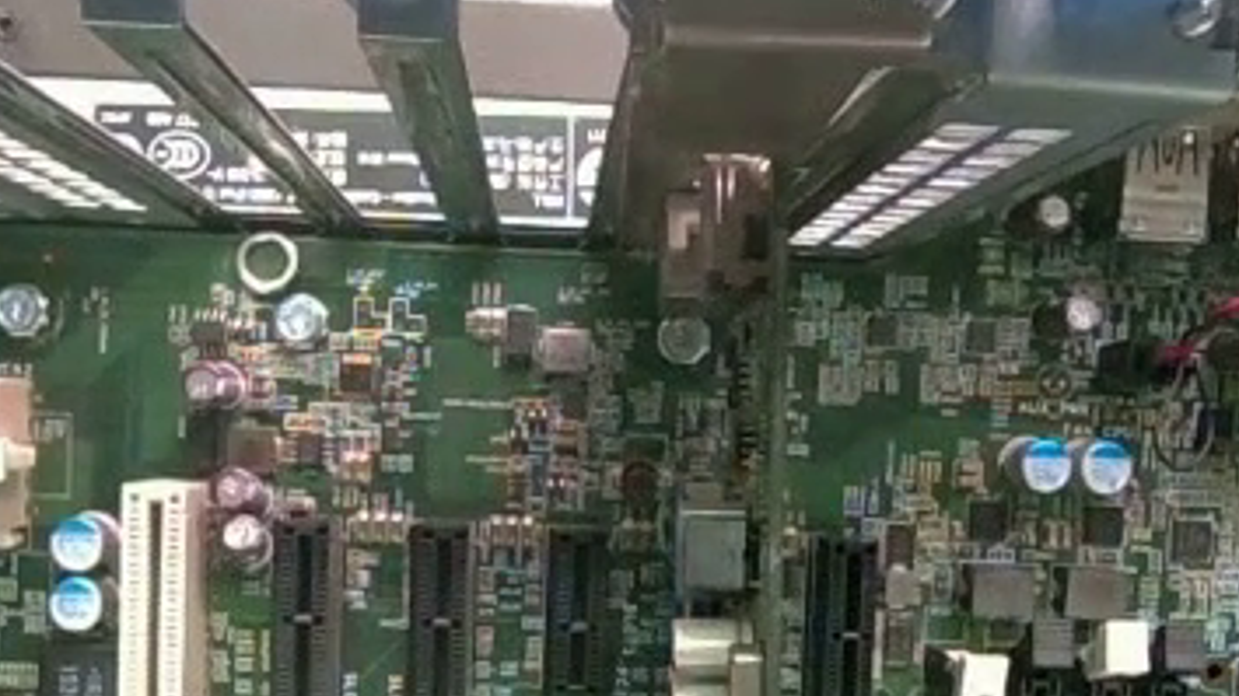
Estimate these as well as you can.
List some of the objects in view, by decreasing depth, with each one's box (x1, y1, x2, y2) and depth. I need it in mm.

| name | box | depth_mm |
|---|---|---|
| black expansion slot | [542, 528, 609, 696] | 210 |
| blue capacitor | [1001, 437, 1074, 497] | 209 |
| blue capacitor | [49, 511, 119, 574] | 203 |

